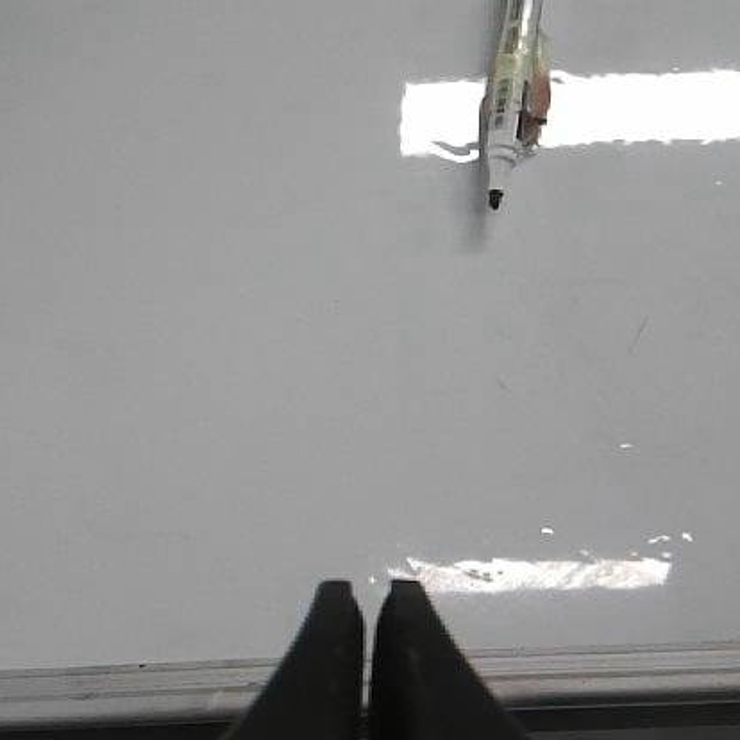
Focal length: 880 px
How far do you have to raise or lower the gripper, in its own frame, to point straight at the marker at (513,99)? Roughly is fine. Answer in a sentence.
The up/down offset of the marker at (513,99) from the tool axis, in gripper coordinates, is 6 cm up.
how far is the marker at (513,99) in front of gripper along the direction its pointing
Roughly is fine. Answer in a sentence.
For the fingertips to be even with the marker at (513,99), the arm must advance 29 cm.
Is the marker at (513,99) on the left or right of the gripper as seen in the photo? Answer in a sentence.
Relative to my fingers, the marker at (513,99) is on my right.
